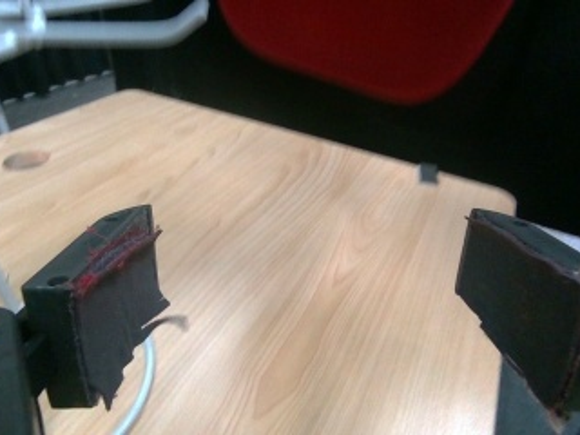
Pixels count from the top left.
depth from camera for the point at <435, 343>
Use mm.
286
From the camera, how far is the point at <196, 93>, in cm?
159.4
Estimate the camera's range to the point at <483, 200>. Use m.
0.451
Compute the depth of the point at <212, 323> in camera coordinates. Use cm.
28.3
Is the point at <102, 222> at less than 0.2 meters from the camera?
Yes
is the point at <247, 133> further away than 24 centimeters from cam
Yes
